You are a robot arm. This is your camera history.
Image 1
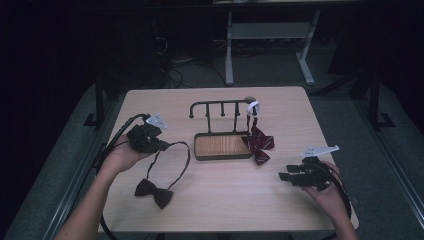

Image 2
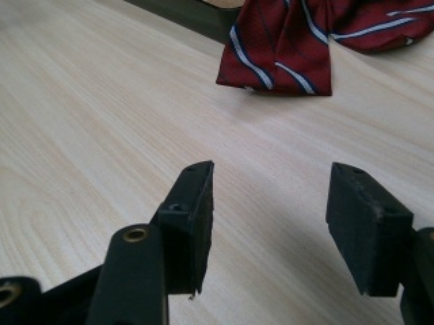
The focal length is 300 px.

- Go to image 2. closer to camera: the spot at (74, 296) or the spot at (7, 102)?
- The spot at (74, 296) is the nearer one.
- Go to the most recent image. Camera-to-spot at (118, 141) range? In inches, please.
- Depth: 7.5 inches.
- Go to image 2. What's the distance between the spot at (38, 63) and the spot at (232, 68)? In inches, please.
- Somewhere around 7.2 inches.
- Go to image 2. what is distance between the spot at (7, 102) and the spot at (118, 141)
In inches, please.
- The distance is about 4.6 inches.
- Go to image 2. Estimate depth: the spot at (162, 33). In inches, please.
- Around 8.9 inches.
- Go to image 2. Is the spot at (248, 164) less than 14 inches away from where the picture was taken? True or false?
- true
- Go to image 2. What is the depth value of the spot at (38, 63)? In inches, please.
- Estimated at 10.0 inches.
